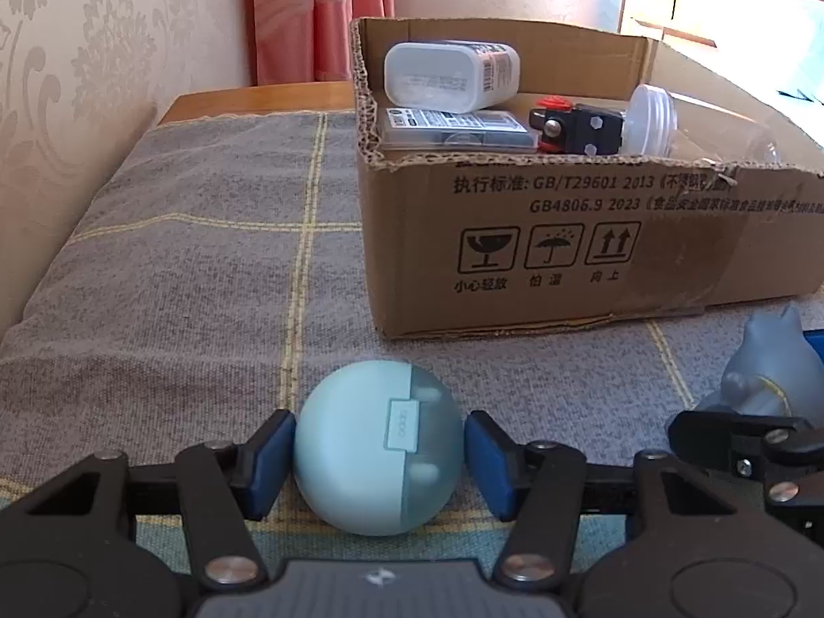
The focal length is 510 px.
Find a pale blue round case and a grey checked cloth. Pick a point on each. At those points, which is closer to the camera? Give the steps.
Pale blue round case: pixel (378, 445), depth ≈ 12.6 cm
Grey checked cloth: pixel (169, 280), depth ≈ 21.0 cm
Compare the depths: 12.6 < 21.0
Closer: pale blue round case
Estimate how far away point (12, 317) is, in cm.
20.7
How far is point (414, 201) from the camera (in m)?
0.15
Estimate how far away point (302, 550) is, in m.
0.13
